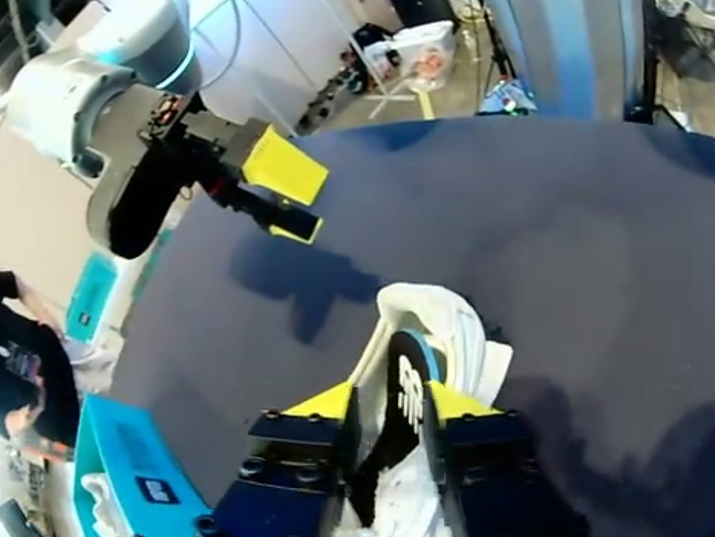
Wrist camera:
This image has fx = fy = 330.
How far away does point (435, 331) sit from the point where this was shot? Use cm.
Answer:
approx. 18.1cm
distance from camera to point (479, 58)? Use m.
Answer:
approx. 1.716m
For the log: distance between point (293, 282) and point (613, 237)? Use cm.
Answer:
approx. 37.6cm
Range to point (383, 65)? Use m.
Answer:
approx. 2.080m
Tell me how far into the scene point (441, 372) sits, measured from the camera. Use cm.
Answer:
approx. 17.6cm
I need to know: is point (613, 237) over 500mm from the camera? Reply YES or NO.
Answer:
NO
